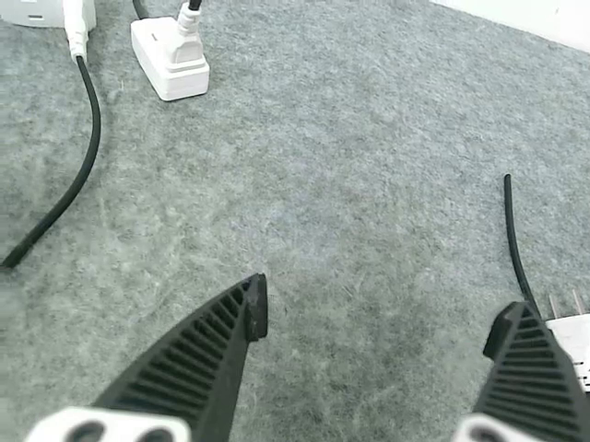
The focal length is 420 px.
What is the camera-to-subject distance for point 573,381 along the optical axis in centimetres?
8.7

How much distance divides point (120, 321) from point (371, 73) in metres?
0.23

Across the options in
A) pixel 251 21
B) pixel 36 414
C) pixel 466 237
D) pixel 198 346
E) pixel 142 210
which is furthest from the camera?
pixel 251 21

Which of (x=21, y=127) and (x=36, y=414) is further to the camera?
(x=21, y=127)

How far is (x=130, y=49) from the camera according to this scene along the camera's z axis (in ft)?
0.80

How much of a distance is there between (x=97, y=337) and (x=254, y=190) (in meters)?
0.10

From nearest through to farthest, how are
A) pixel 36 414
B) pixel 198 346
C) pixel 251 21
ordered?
pixel 198 346 → pixel 36 414 → pixel 251 21

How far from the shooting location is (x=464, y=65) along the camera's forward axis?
1.071ft

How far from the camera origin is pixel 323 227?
21.3 cm

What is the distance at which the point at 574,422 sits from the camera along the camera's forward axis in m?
0.08

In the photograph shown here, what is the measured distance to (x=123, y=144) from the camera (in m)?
0.21

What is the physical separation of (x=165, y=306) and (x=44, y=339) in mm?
44

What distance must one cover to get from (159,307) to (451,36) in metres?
0.31

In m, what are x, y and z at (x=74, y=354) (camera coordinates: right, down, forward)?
(-0.080, 0.050, 0.156)

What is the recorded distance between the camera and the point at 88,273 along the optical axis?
17.2cm

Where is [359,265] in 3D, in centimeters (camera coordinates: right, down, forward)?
(3.4, 2.3, 20.8)

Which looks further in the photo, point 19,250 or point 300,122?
point 300,122

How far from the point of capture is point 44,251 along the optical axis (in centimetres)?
17.3

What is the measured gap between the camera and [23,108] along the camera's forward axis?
0.21 m

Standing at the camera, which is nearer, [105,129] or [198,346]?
[198,346]

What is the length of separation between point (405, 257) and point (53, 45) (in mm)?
222

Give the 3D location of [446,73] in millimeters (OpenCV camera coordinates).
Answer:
(116, -110, 315)

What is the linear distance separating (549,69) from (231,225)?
0.32 meters
